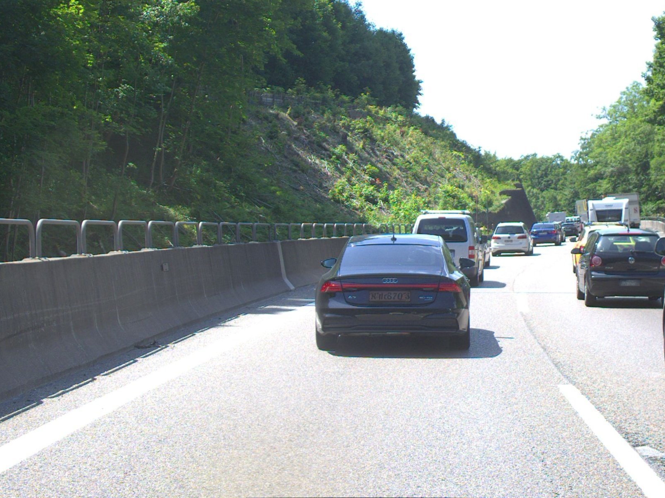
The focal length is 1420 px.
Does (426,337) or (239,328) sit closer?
(426,337)

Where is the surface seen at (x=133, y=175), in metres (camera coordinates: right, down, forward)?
(-9.72, -3.57, 69.64)

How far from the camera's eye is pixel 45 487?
321 inches

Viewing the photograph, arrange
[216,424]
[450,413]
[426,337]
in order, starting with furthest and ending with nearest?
[426,337] > [450,413] > [216,424]

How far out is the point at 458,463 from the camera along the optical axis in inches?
352

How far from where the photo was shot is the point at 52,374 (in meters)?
13.3

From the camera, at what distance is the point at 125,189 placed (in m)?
67.8

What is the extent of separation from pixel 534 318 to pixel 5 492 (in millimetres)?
15894

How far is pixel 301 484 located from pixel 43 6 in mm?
42153

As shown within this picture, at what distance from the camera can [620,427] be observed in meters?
10.6

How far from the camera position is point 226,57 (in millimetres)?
78560

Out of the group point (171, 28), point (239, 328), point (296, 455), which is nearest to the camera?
point (296, 455)

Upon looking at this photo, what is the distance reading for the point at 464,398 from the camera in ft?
40.5

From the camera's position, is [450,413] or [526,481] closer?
[526,481]

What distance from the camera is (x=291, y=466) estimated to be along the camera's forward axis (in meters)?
8.87

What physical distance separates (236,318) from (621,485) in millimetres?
14921

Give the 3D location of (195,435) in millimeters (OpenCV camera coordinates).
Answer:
(-992, 1334, 10284)

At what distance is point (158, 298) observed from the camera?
1904cm

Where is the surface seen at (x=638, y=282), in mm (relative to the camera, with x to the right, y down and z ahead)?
(5470, 594, 25407)

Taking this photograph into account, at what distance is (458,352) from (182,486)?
8.94 meters

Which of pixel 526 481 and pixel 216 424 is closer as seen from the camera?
pixel 526 481

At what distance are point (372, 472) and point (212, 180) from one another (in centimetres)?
6877

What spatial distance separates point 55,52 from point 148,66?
73.4ft
